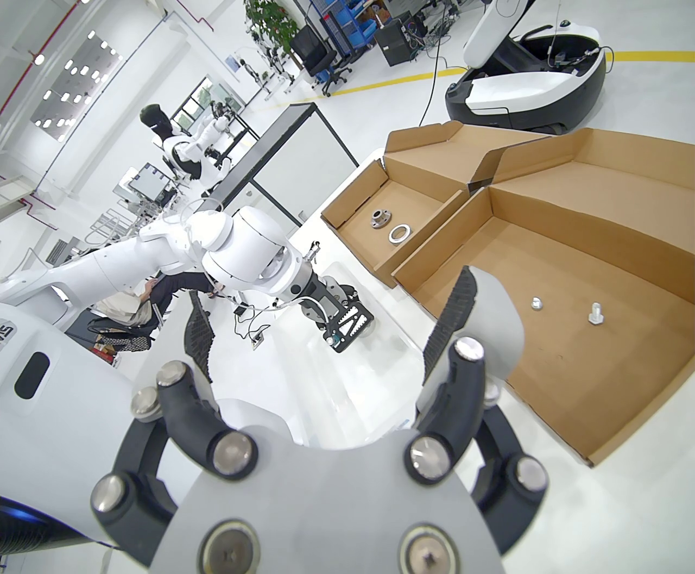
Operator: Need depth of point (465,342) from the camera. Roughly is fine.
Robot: The camera is 3 in from point (465,342).
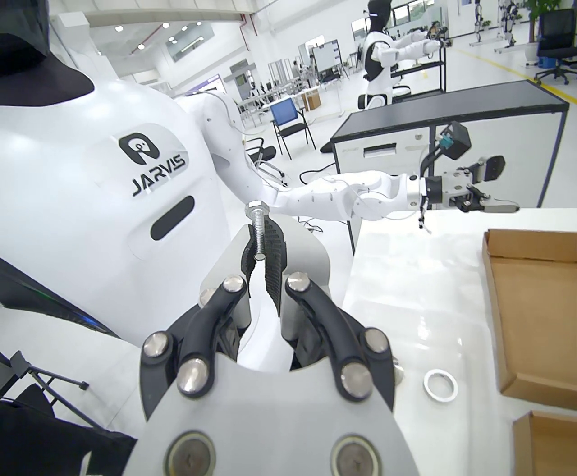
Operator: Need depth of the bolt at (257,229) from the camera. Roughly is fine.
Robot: The camera is 5 in from the bolt at (257,229).
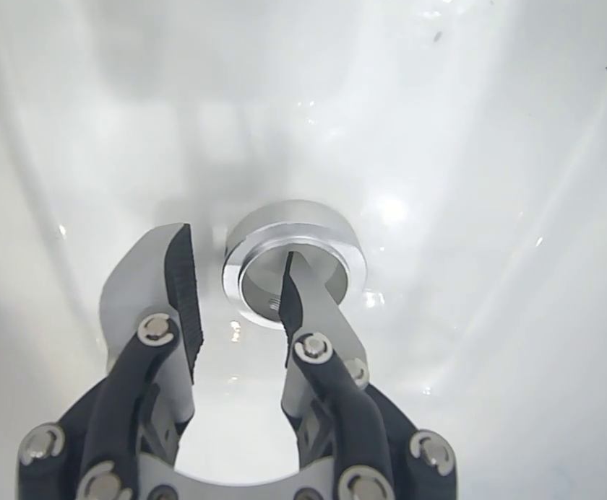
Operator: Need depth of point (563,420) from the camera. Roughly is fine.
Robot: The camera is 8 in from point (563,420).
